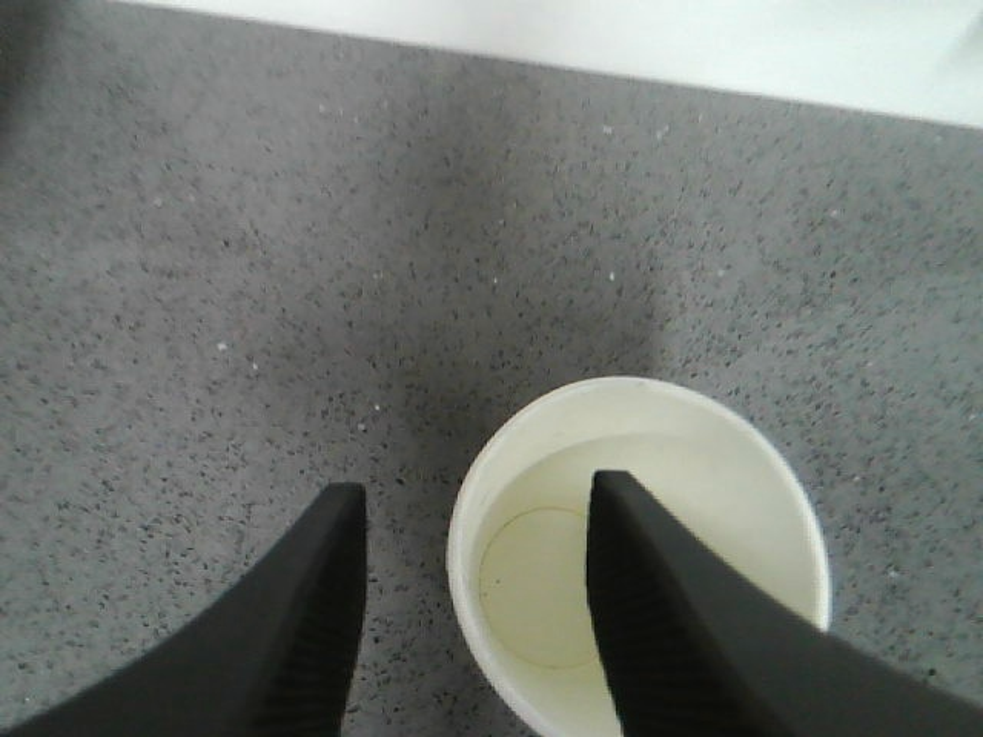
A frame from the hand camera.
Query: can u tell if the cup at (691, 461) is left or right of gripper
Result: right
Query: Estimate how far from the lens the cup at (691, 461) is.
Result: about 205mm
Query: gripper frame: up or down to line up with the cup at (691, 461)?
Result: down
